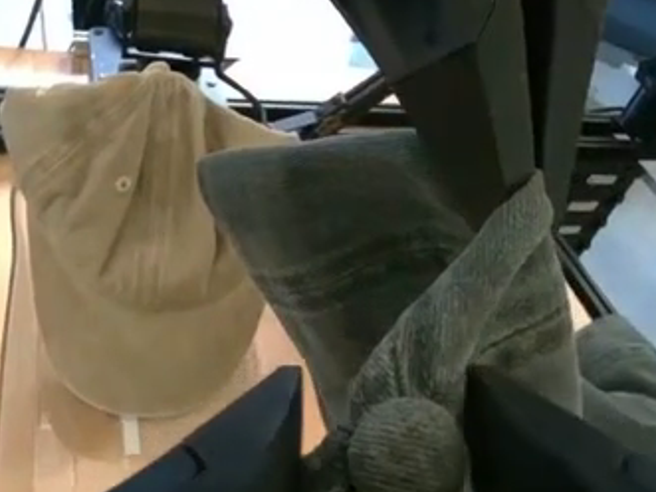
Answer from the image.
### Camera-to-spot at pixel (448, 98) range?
~120 mm

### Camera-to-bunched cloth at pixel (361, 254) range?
~133 mm

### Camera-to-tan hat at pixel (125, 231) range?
~356 mm

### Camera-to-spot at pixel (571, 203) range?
~845 mm

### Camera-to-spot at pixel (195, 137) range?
~358 mm

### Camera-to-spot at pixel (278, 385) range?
~91 mm

